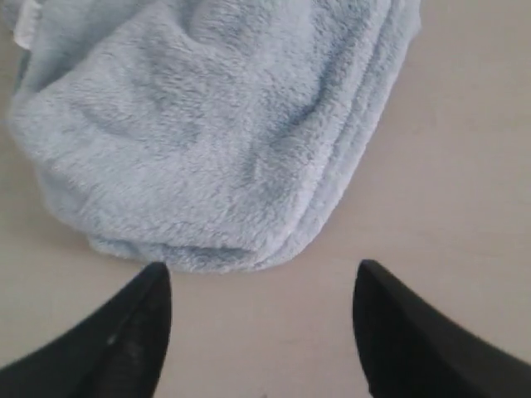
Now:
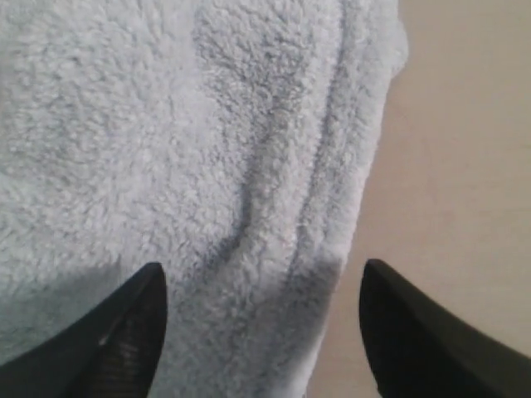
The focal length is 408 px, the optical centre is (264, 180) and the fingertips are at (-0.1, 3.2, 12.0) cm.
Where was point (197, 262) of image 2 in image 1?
[286, 119]
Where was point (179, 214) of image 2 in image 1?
[285, 84]
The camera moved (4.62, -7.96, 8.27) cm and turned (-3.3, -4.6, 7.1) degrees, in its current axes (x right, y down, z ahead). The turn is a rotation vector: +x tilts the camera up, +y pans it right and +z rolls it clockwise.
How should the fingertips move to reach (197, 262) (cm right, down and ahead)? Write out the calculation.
Match in image 1: (286, 119)
Lens distortion: small
With the camera's turn undone = (286, 119) rotated by (3.3, 4.6, -7.1) degrees = (310, 90)
Parallax in y = 90 - 262 = -172 px
Pixels from centre = 90 - 180 = -90 px
Depth = (focal length * move down - pixels from centre * move ahead) / parallax = (408 * (-7.96) - (-90) * 8.27) / (-172) = (-3247.68 - (-744.3)) / (-172) = -2503.38 / (-172) = 14.6 cm
Right of the camera = (x - centre x) * depth / focal length = (197 - 264) * 14.6 / 408 = -2.4 cm
Down from the camera = (y - centre y) * depth / focal length = (262 - 180) * 14.6 / 408 = 2.9 cm
Offset = (right, down, depth) - fingertips = (-2.4, 2.9, 14.6) - (-0.1, 3.2, 12.0) = (-2.3, -0.3, 2.6) cm
Between the fingers? no
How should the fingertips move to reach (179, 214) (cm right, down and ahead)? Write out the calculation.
Match in image 1: (285, 84)
Lens distortion: small
With the camera's turn undone = (285, 84) rotated by (3.3, 4.6, -7.1) degrees = (305, 54)
Parallax in y = 54 - 214 = -160 px
Pixels from centre = 54 - 180 = -126 px
Depth = (focal length * move down - pixels from centre * move ahead) / parallax = (408 * (-7.96) - (-126) * 8.27) / (-160) = (-3247.68 - (-1042.02)) / (-160) = -2205.66 / (-160) = 13.8 cm
Right of the camera = (x - centre x) * depth / focal length = (179 - 264) * 13.8 / 408 = -2.9 cm
Down from the camera = (y - centre y) * depth / focal length = (214 - 180) * 13.8 / 408 = 1.2 cm
Offset = (right, down, depth) - fingertips = (-2.9, 1.2, 13.8) - (-0.1, 3.2, 12.0) = (-2.8, -2.0, 1.8) cm
Between the fingers? no
